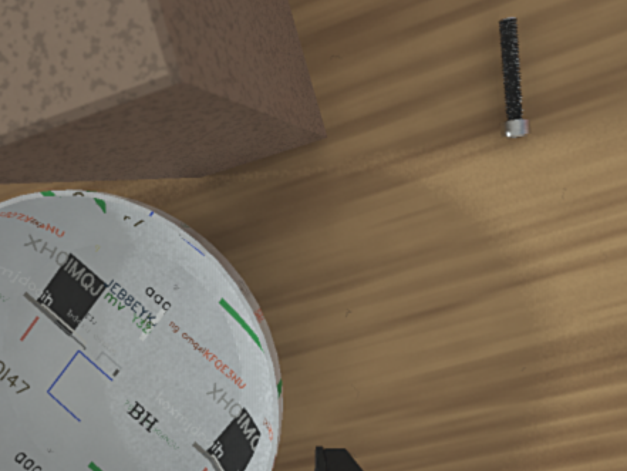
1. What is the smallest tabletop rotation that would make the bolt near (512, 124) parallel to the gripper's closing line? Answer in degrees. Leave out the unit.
83
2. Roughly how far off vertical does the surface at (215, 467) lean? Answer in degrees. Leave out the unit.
58
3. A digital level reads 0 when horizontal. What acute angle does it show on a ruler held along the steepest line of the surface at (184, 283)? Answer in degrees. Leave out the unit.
0
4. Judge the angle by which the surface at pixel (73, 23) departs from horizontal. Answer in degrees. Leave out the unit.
0
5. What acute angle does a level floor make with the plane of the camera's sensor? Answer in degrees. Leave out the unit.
10
